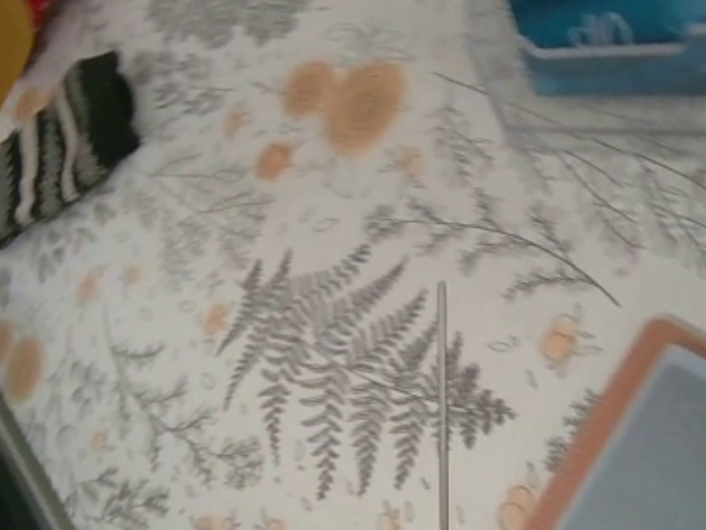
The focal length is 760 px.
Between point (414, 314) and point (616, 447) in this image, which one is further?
point (414, 314)

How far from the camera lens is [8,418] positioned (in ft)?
1.54

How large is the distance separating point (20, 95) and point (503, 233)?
43.5cm

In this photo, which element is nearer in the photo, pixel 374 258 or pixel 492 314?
pixel 492 314

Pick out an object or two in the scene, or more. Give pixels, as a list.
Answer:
- card (441,424)

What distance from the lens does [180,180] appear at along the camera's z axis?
42.7 centimetres

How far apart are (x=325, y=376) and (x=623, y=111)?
15.6 cm

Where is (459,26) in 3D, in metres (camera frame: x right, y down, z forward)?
(0.046, -0.102, 0.331)

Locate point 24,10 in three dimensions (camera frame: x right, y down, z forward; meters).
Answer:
(-0.037, -0.029, 0.094)

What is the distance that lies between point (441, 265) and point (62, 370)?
25.2 centimetres

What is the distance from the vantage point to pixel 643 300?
240 mm

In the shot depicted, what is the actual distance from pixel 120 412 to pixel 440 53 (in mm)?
237

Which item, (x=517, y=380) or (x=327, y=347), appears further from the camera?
(x=327, y=347)

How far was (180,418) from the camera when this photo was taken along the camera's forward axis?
368 mm

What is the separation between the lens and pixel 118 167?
47.1 cm

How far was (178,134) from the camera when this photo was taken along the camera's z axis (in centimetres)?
44.2

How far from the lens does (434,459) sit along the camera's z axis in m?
0.27

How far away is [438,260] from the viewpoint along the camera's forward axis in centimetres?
30.0
